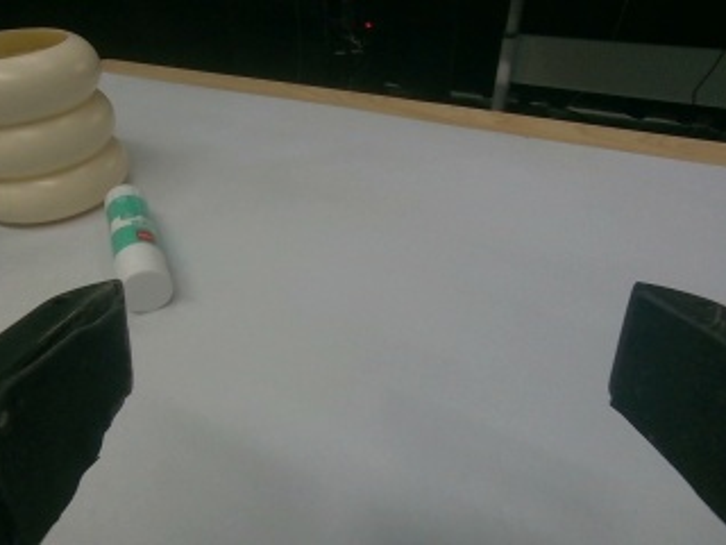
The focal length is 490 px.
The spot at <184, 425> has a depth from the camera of 0.189 meters.
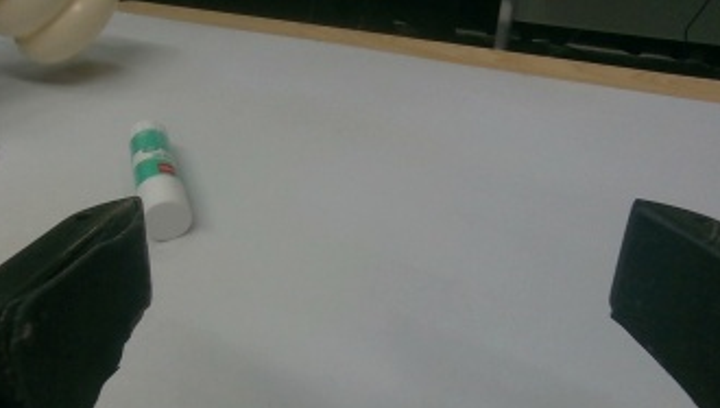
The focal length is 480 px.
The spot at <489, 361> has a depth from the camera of 0.193 meters.
